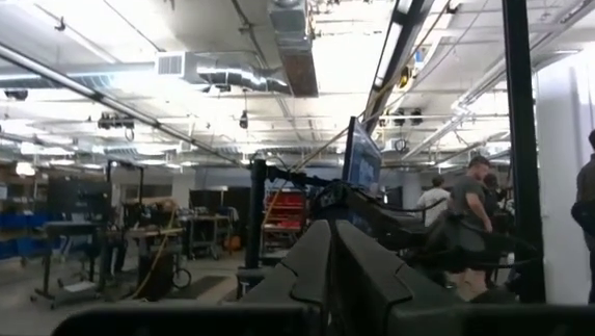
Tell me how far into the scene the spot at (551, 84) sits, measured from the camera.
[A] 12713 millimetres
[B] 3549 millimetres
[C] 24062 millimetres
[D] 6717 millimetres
B
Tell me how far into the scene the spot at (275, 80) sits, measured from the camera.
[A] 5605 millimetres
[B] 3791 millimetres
B
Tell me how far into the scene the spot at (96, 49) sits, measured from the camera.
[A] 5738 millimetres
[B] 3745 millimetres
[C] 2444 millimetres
B
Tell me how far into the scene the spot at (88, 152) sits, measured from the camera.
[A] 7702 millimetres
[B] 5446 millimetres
B
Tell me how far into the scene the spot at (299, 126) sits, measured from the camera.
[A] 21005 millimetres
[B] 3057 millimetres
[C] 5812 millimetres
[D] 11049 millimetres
C
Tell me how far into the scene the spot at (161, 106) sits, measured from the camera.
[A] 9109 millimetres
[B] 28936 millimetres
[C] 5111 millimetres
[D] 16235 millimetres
C
